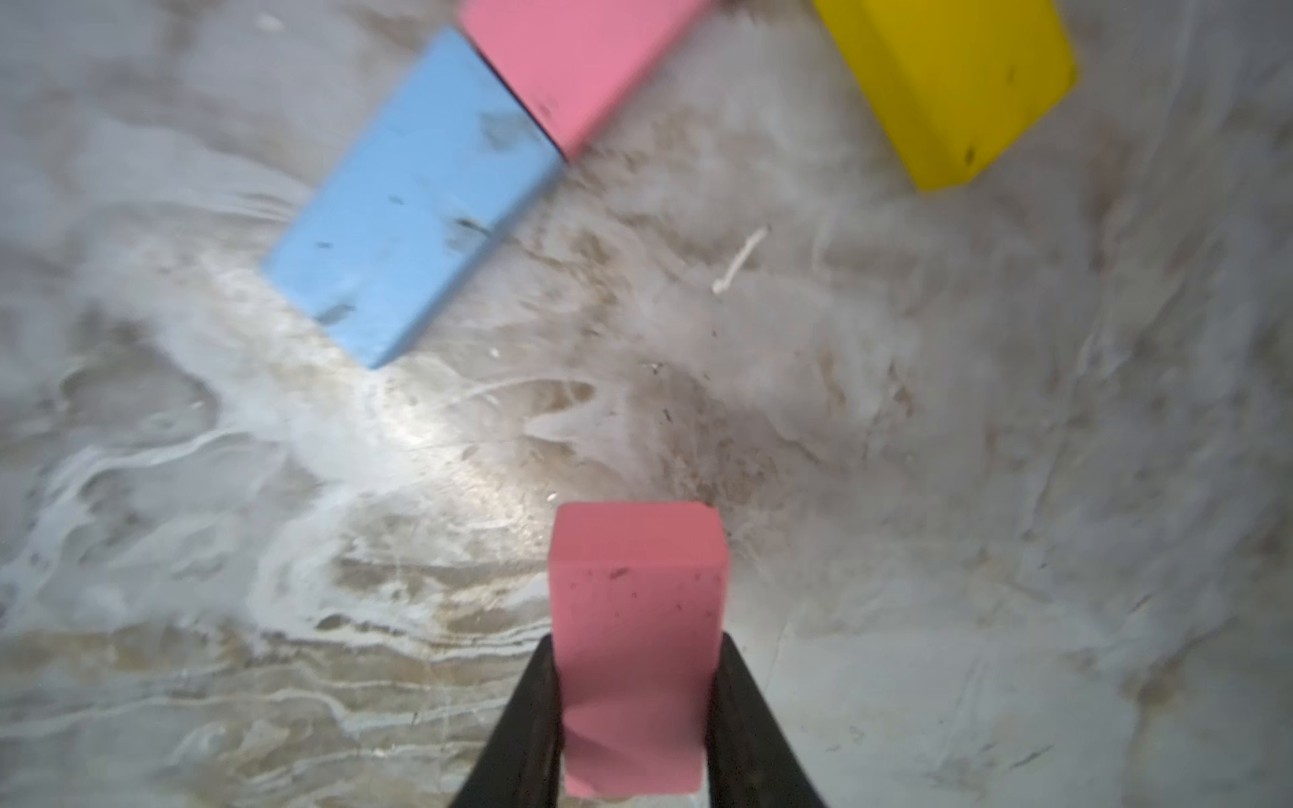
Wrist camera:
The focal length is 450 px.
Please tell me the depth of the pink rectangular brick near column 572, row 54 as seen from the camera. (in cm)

8.7

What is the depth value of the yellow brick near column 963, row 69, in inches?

3.6

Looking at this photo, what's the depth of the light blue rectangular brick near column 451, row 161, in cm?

9.1

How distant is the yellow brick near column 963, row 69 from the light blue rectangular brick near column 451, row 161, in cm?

10.5

